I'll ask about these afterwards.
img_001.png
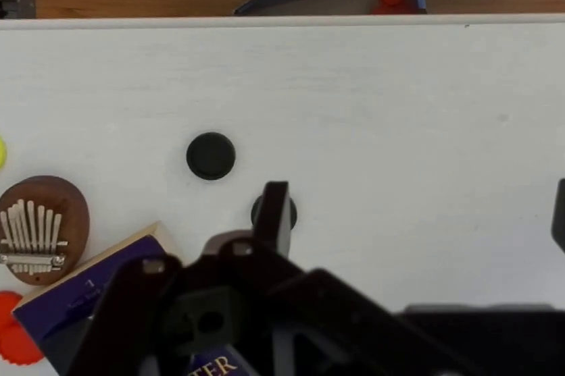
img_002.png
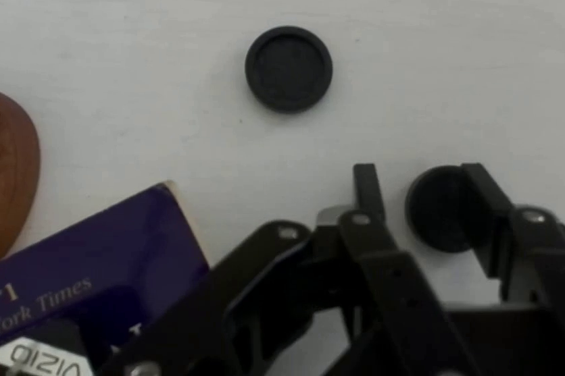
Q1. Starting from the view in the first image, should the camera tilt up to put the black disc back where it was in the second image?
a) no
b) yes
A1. a

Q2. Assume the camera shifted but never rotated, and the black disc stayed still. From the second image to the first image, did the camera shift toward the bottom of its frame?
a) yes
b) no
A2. b

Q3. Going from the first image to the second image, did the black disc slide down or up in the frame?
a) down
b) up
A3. b

